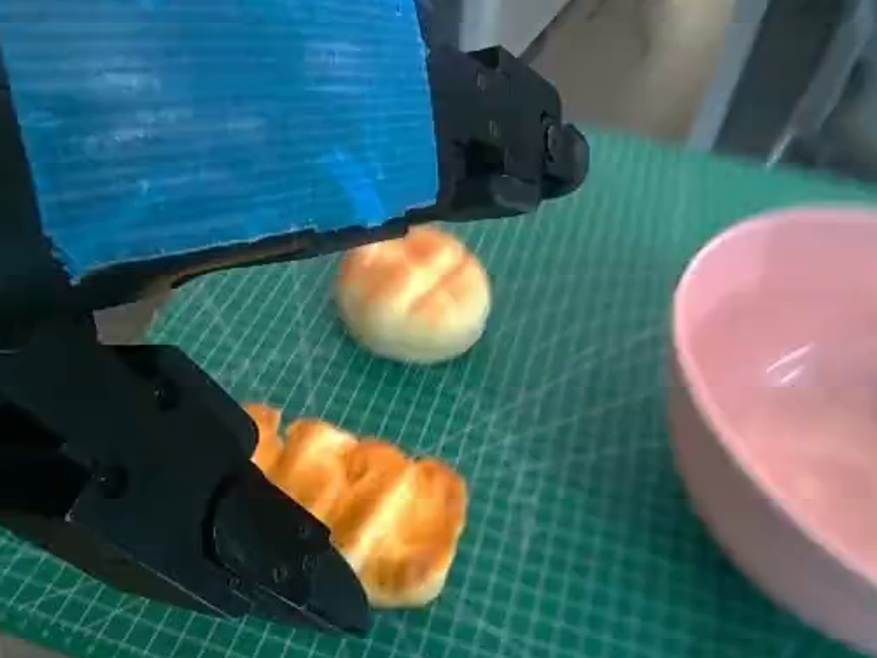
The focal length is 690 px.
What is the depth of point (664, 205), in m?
0.45
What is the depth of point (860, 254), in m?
0.30
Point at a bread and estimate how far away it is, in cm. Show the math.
Pixel: (415, 291)
Edge pixels: (345, 323), (486, 274)
Size in the image = √((486 − 345)² + (323 − 274)²) = 149 px
Physical size ≈ 7.4 cm
Depth = focal length × physical size ÷ size in the image = 690 × 7.4 ÷ 149 = 34.3 cm
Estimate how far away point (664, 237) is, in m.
0.43
